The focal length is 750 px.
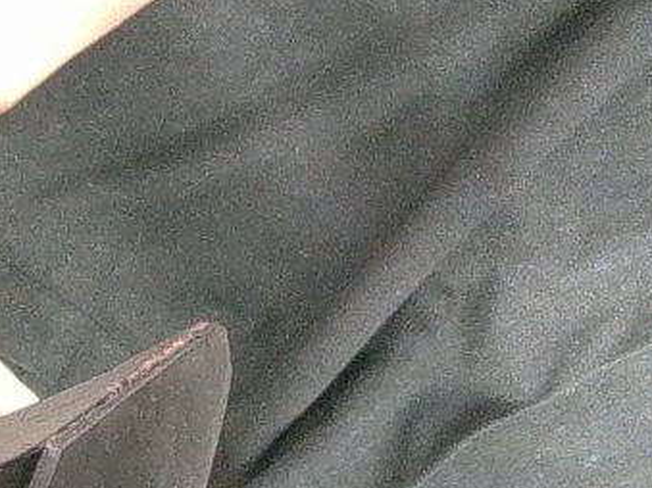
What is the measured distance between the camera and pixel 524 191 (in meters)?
0.193

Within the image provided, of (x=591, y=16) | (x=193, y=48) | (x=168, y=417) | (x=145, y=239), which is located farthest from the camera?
(x=145, y=239)

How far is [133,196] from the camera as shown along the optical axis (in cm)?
21.3

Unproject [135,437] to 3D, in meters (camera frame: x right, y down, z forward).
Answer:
(-0.026, 0.027, 0.111)

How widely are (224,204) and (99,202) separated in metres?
0.034

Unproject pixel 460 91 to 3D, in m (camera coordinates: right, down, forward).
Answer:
(0.034, -0.038, 0.185)

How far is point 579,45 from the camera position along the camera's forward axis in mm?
172

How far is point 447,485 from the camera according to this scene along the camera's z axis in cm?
24.2

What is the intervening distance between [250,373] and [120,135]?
78 millimetres

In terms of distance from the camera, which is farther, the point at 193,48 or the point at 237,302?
the point at 237,302

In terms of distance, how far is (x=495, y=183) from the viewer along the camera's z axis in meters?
0.189

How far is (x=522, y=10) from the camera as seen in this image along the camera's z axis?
173mm

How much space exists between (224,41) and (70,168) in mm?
56

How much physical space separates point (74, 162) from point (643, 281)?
0.158 meters

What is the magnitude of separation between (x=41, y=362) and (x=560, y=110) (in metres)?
0.167

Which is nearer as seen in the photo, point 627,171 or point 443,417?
point 627,171

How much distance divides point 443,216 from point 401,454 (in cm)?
8.4

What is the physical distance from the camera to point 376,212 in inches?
7.96

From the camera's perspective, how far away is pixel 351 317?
212mm

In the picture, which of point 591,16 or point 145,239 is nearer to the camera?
point 591,16

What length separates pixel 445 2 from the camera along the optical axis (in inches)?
6.95

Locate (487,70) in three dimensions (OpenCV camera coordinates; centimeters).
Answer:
(4.0, -4.3, 18.1)

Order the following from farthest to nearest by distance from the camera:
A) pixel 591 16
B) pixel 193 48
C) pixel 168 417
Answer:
1. pixel 193 48
2. pixel 591 16
3. pixel 168 417
